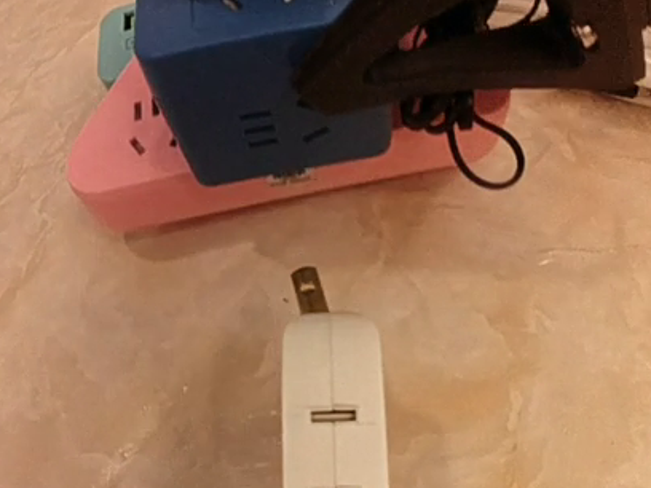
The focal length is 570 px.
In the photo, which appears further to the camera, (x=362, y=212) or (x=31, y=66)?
(x=31, y=66)

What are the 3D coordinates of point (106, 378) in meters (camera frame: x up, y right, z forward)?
(-0.045, -0.075, 0.178)

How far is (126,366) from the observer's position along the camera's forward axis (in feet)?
0.591

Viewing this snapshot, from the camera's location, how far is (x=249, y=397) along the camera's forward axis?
6.67 inches

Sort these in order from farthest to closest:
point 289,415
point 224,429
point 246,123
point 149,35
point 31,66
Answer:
point 31,66
point 224,429
point 246,123
point 149,35
point 289,415

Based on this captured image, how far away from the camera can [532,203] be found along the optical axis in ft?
0.652

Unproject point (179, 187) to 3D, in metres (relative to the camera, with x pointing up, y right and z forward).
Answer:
(0.018, -0.046, 0.174)

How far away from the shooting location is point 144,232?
0.696ft

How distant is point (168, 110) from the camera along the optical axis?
0.417ft

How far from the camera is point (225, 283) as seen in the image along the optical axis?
19.4 centimetres

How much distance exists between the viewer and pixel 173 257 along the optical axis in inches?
8.02

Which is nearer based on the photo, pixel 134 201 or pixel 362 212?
pixel 134 201

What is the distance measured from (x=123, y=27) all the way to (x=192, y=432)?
0.178 meters

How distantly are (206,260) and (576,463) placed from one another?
0.141 m

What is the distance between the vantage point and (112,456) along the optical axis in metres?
0.162

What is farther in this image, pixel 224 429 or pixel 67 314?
pixel 67 314

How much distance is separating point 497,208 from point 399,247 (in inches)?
1.57

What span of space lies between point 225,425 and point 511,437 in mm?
86

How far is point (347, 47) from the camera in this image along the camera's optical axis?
0.351 feet

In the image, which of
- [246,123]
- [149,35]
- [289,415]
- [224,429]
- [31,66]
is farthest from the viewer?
[31,66]

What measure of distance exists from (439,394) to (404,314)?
0.096 ft

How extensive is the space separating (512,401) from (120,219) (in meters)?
0.140

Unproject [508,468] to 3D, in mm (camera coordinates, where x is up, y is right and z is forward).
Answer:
(-64, 52, 147)
